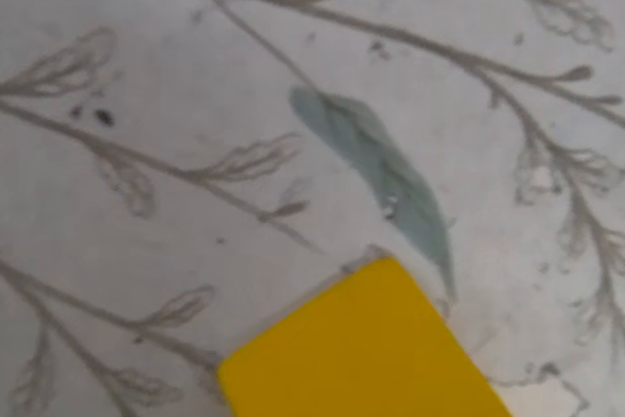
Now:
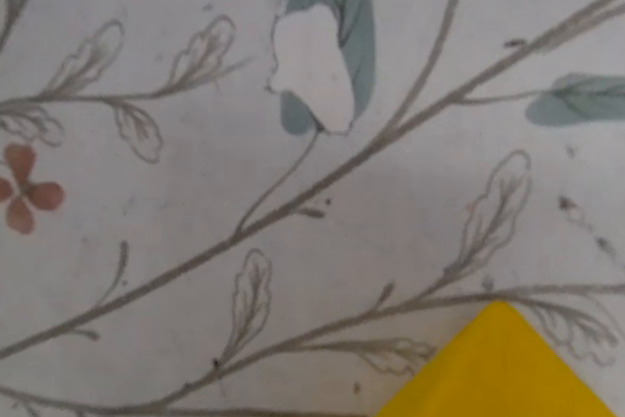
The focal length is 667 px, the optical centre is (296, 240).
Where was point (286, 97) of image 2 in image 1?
out of view
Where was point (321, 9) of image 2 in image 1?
out of view
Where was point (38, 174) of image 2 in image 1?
out of view
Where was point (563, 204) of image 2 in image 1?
out of view
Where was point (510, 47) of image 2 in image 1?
out of view
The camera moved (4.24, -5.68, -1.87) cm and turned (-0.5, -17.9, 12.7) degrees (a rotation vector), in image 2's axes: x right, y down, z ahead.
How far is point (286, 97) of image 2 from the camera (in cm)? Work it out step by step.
Same point in image 1: out of view, so can't triangulate
Depth ≈ 9.4 cm
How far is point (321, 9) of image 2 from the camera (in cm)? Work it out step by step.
Same point in image 1: out of view, so can't triangulate
Depth ≈ 9.1 cm
